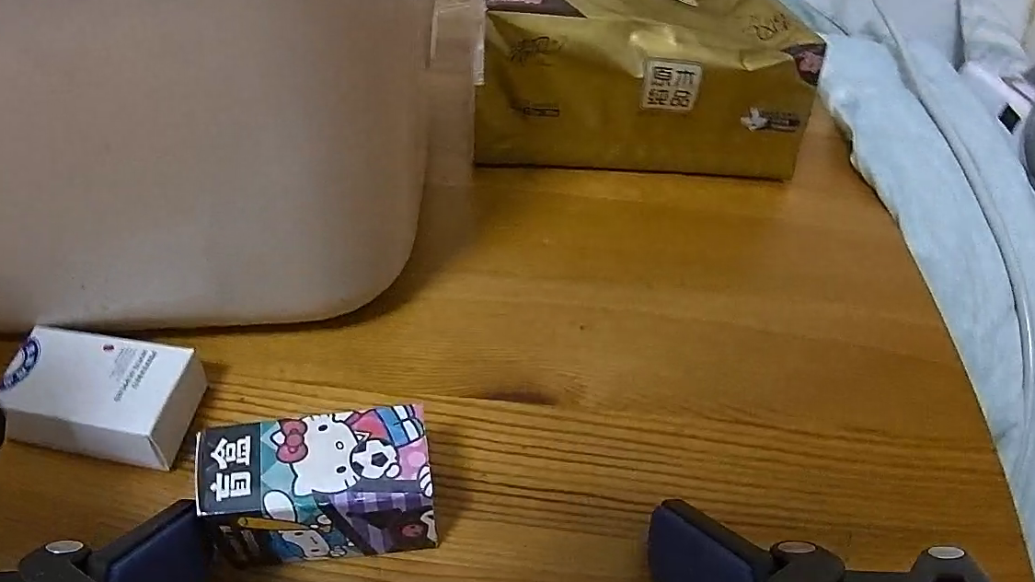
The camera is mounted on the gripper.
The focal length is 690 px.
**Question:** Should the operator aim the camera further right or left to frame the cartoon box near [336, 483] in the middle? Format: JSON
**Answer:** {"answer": "left"}

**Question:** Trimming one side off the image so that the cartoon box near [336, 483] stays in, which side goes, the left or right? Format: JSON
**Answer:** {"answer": "right"}

